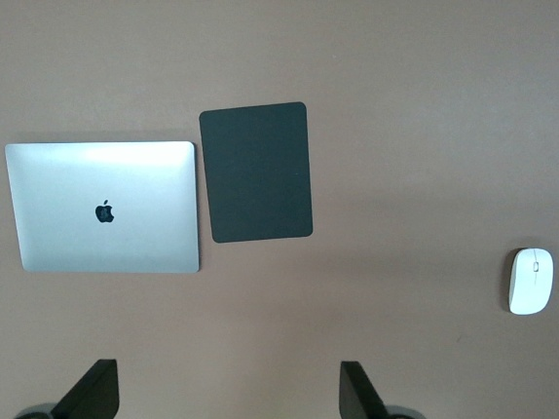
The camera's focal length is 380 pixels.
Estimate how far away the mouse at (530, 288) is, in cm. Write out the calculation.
Physical span ≈ 11.0 cm
Endpoints: (527, 314), (535, 248)
Apparent span = √((535 - 527)² + (314 - 248)²) = 66 px
Distance = focal length × physical span / apparent span = 380 × 11.0 / 66 = 63.3 cm
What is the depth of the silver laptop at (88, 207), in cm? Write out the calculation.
Physical span ≈ 30.4 cm
Endpoints: (13, 209), (196, 206)
Apparent span = √((196 - 13)² + (209 - 206)²) = 183 px
Distance = focal length × physical span / apparent span = 380 × 30.4 / 183 = 63.1 cm
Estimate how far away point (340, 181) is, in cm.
59.2
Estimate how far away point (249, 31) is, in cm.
54.9
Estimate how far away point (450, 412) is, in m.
0.677
